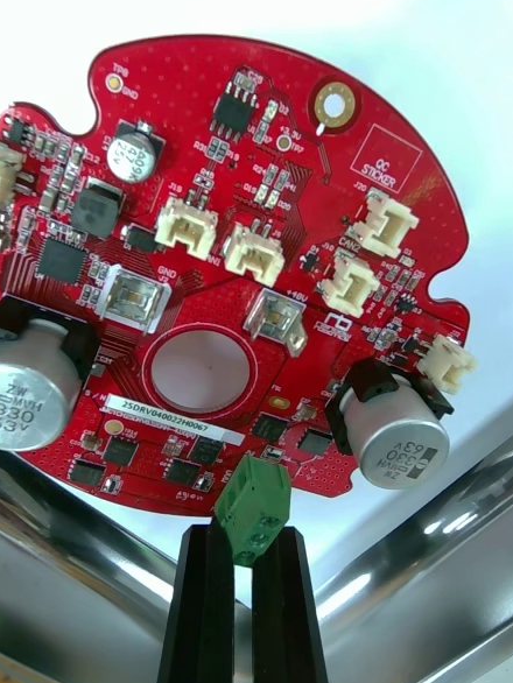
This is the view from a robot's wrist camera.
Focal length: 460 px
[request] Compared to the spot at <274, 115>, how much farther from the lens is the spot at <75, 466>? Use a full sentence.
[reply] In this image, the spot at <75, 466> is behind the spot at <274, 115> by roughly 1.2in.
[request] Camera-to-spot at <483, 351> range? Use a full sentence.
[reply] From the viewpoint of this photo, the spot at <483, 351> is 4.6in away.
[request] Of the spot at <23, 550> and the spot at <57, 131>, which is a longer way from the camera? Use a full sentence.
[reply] Checking the spot at <23, 550> against the spot at <57, 131>, the farther from the camera turns out to be the spot at <23, 550>.
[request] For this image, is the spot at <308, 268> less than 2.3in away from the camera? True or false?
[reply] False.
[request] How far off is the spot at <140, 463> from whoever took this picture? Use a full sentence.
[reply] From the viewpoint of this photo, the spot at <140, 463> is 4.2in away.
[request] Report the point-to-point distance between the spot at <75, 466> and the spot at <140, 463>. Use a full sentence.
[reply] Measured in 3D, the distance from the spot at <75, 466> to the spot at <140, 463> is 0.6in.
